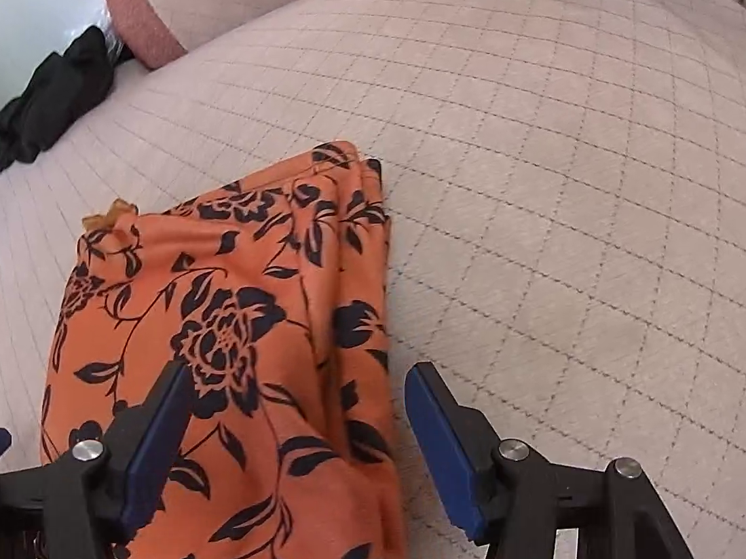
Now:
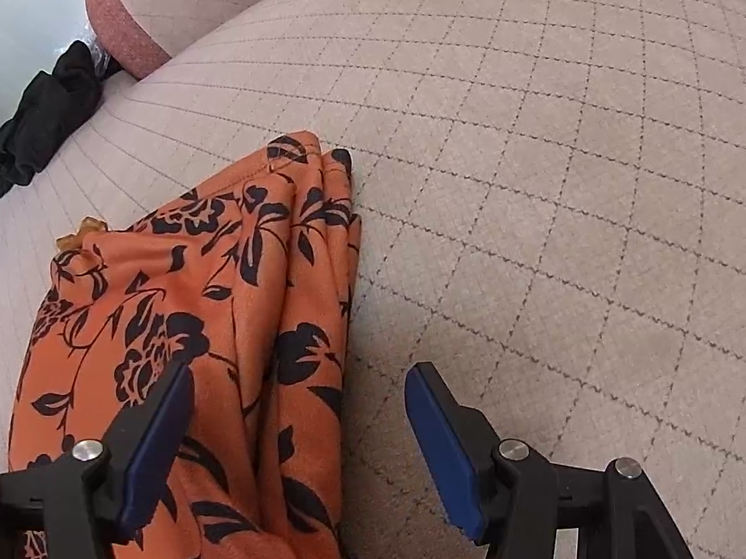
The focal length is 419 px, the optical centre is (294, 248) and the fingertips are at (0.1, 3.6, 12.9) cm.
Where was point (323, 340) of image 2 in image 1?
[373, 314]
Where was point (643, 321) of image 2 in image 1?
[616, 313]
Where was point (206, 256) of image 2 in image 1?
[259, 241]
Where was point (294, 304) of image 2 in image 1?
[347, 285]
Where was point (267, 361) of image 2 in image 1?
[330, 328]
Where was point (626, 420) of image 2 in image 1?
[602, 385]
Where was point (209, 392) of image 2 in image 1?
[290, 351]
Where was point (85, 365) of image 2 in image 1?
[137, 336]
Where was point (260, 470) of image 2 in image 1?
[329, 417]
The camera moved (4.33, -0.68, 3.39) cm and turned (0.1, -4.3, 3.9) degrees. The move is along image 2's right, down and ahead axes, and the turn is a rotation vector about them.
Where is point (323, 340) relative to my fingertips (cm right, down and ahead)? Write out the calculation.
Match in image 1: (373, 314)
Lens distortion: small
Corrected for the turn = (373, 314) rotated by (-0.1, 4.3, -3.9) degrees = (411, 309)
Disparity in x = 411 - 323 = 88 px
Pixels from centre = 411 - 294 = 117 px
Depth = (focal length * move right - pixels from centre * move ahead) / disparity = (419 * 4.33 - 117 * 3.39) / 88 = (1814.27 - 396.63) / 88 = 1417.64 / 88 = 16.1 cm
Right of the camera = (x - centre x) * depth / focal length = (323 - 294) * 16.1 / 419 = 1.1 cm
Down from the camera = (y - centre y) * depth / focal length = (340 - 248) * 16.1 / 419 = 3.5 cm
From the fingertips = (right, down, depth) - fingertips = (1.1, 3.5, 16.1) - (0.1, 3.6, 12.9) = (1.0, -0.1, 3.2) cm
Would the fingertips close on that exact spot? no
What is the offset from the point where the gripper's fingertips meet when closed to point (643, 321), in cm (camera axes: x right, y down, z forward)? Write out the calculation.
Match in image 1: (616, 313)
Lens distortion: too large to triangulate
Depth: about 12.8 cm
Right of the camera: about 14.7 cm
Down from the camera: about 3.1 cm
From the fingertips = (right, down, depth) - fingertips = (14.7, 3.1, 12.8) - (0.1, 3.6, 12.9) = (14.6, -0.5, -0.1) cm
Would the fingertips close on that exact spot? no
